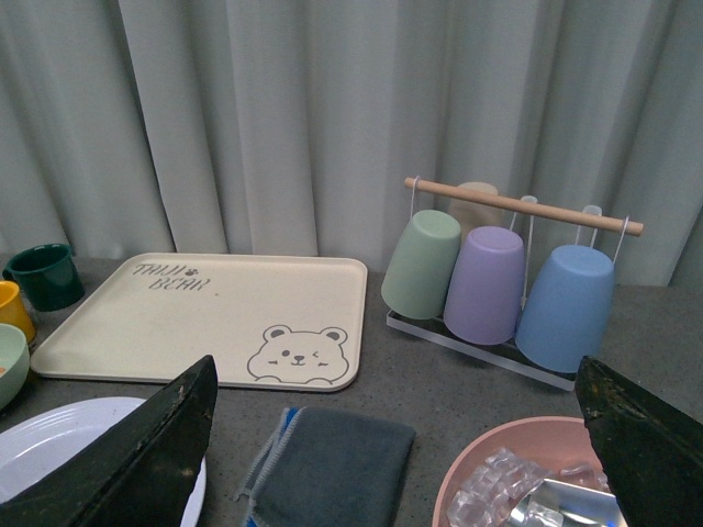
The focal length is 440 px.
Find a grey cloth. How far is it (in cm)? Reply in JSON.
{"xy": [331, 466], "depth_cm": 37.3}
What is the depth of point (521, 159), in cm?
58.7
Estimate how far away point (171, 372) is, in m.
0.497
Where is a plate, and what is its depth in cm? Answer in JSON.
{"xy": [35, 447], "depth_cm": 40.0}
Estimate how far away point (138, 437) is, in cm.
7.2
